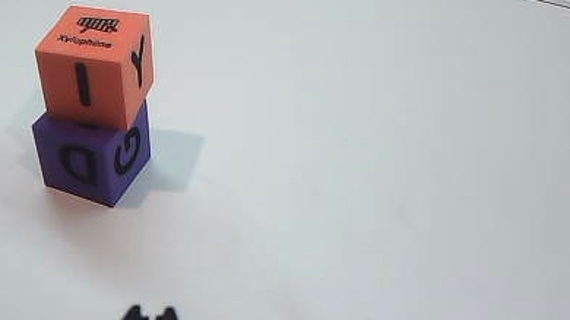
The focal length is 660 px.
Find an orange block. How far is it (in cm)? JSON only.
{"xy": [95, 56], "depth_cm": 36.1}
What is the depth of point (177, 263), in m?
0.373
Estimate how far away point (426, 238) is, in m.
0.386
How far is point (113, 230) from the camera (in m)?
0.392
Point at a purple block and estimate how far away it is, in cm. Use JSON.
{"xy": [92, 162], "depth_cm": 38.5}
